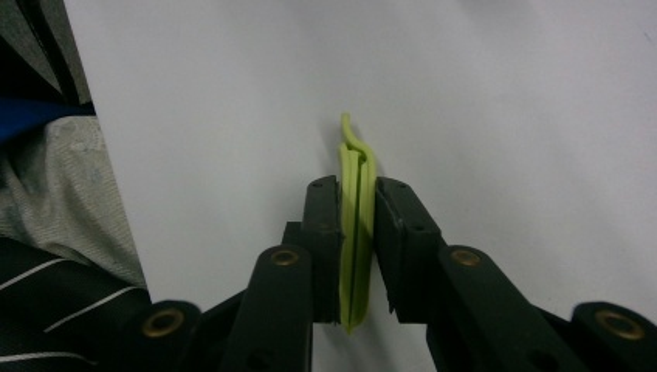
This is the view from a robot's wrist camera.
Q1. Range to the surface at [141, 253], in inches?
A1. 4.5 in

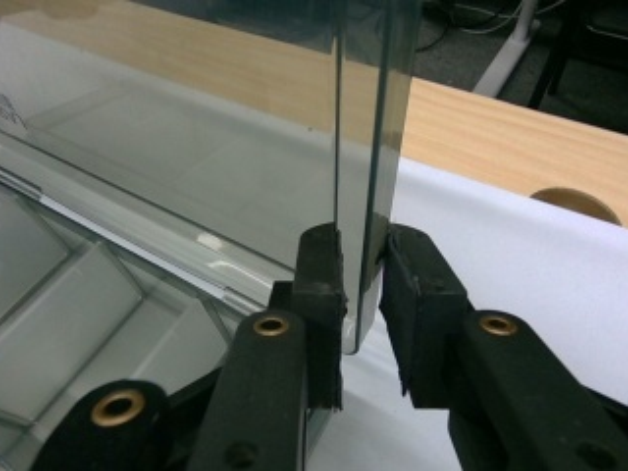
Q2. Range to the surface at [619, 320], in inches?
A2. 6.5 in

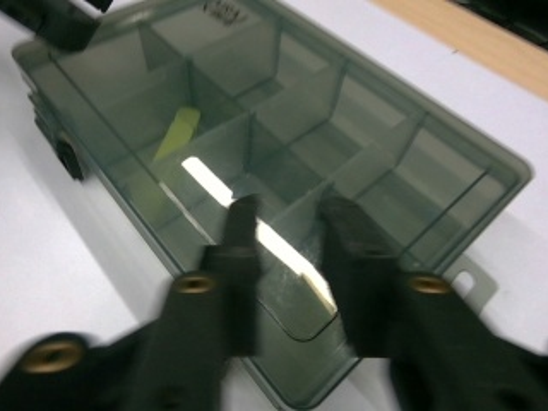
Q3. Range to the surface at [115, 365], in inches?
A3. 2.4 in

